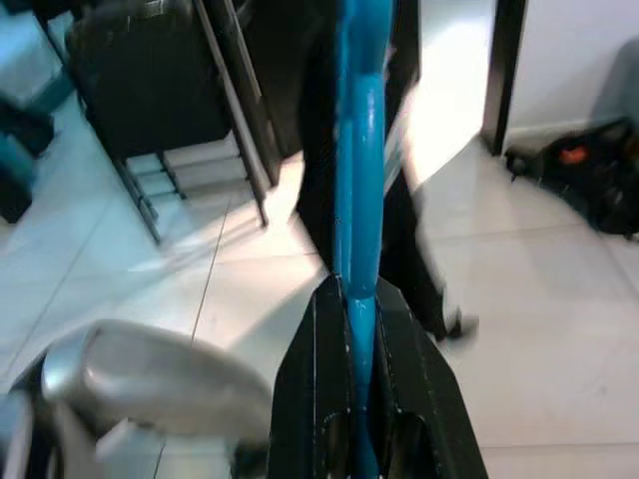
Question: depth from camera for the blue bar near 357,189
Round it. Answer in a sentence.
Answer: The estimated depth of the blue bar near 357,189 from the camera is 8 centimeters.

Question: Point 143,209 or point 374,453: which one is nearer the camera? Answer in a sentence.
Answer: Measured from the camera, the closer of point 143,209 and point 374,453 is point 374,453.

Question: Of the two, point 36,365 and point 364,117, which is closest to the camera? Answer in a sentence.
Answer: Between point 36,365 and point 364,117, the one more in the foreground is point 364,117.

Question: Which is farther out, point 590,348 or point 411,330? Answer in a sentence.
Answer: Between point 590,348 and point 411,330, the one lying at greater depth is point 590,348.

Question: For this image, determine the depth of point 604,313. Round it. Answer in a sentence.
Answer: Measured from the camera, point 604,313 is 89 centimeters away.

